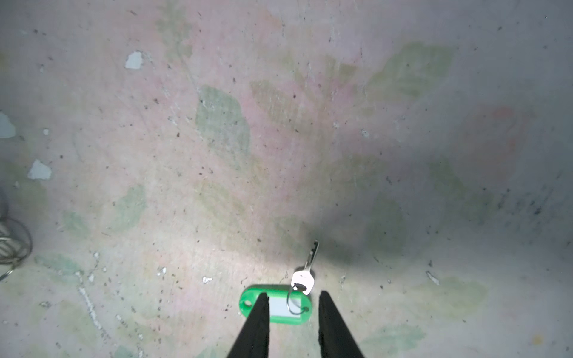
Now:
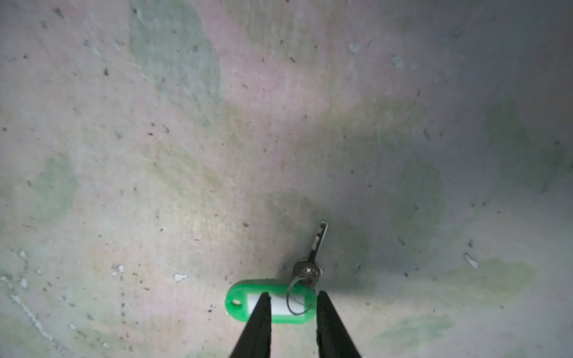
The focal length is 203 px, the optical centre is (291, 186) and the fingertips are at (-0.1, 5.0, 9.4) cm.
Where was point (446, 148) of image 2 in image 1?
[403, 190]
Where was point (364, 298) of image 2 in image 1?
[349, 306]
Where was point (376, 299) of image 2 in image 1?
[359, 308]
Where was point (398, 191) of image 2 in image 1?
[370, 220]
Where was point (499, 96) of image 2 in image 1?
[437, 157]
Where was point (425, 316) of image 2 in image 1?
[400, 326]
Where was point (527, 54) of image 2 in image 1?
[452, 131]
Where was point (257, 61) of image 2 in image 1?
[274, 131]
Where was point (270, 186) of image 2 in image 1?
[278, 212]
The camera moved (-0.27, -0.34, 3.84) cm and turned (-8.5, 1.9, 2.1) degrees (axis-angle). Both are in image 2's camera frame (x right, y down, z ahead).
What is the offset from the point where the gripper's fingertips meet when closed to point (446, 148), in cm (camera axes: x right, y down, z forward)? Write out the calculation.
Match in image 1: (403, 190)
Lens distortion: small
With the camera's turn undone = (403, 190) rotated by (8.5, -1.9, -2.1) degrees = (395, 156)
Shift in x = 395 − 446 = -51 px
Pixels from centre = 395 − 291 = 104 px
Depth = (focal length × move right − pixels from centre × move ahead) ÷ shift = (203 × (-0.27) − 104 × 3.84) ÷ (-51) = (-54.81 − 399.36) ÷ (-51) = -454.17 ÷ (-51) = 8.9 cm
Right of the camera = (x − centre x) × depth ÷ focal length = (446 − 291) × 8.9 ÷ 203 = 6.8 cm
Down from the camera = (y − centre y) × depth ÷ focal length = (148 − 186) × 8.9 ÷ 203 = -1.7 cm
From the fingertips = (right, down, depth) − fingertips = (6.8, -1.7, 8.9) − (-0.1, 5.0, 9.4) = (6.9, -6.7, -0.5) cm
Is that point where the fingertips would close? no
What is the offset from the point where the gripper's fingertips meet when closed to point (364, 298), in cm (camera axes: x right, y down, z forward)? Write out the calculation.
Match in image 1: (349, 306)
Lens distortion: small, but non-square pixels can throw off triangulation
Depth by eye ≈ 10.9 cm
Right of the camera ≈ 3.9 cm
Down from the camera ≈ 5.6 cm
From the fingertips = (right, down, depth) − fingertips = (3.9, 5.6, 10.9) − (-0.1, 5.0, 9.4) = (4.0, 0.6, 1.5) cm
Is that point where the fingertips would close? maybe
